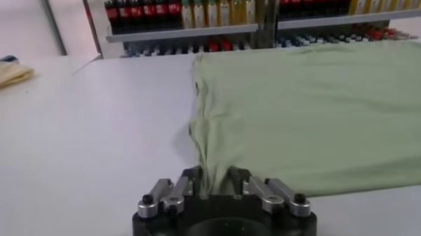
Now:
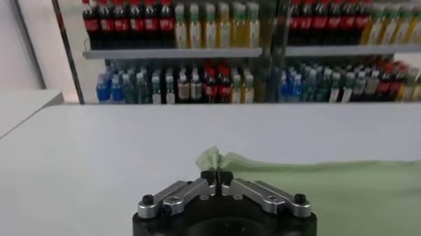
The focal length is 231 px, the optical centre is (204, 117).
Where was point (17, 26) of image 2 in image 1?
[49, 22]
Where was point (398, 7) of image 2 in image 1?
out of view
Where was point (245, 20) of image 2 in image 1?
out of view
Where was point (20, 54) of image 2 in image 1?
[52, 45]
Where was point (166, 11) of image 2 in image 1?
out of view
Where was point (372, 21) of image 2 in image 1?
out of view
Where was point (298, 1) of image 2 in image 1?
out of view
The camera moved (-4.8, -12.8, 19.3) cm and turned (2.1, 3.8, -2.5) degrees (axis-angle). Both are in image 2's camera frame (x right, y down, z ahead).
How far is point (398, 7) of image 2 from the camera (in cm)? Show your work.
Same point in image 1: out of view, so can't triangulate
Depth ~ 110.4 cm
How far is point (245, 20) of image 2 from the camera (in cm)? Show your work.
Same point in image 1: out of view, so can't triangulate
Depth ~ 111.5 cm
